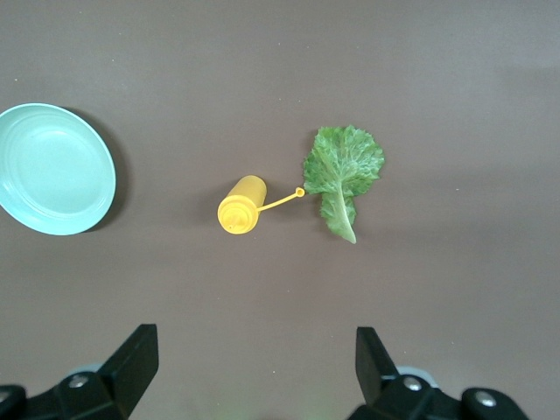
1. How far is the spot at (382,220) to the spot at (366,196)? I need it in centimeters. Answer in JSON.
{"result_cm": 4.8}
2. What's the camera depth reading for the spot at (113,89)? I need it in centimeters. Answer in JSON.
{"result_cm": 49.1}
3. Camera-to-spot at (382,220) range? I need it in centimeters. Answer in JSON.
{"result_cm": 53.5}
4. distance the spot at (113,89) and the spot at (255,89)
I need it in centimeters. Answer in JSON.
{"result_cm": 20.9}
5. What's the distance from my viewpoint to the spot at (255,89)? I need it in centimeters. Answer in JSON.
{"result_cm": 48.7}
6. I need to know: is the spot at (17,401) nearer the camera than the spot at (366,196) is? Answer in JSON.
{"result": true}
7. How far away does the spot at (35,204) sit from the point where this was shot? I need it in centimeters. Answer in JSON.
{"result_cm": 53.6}
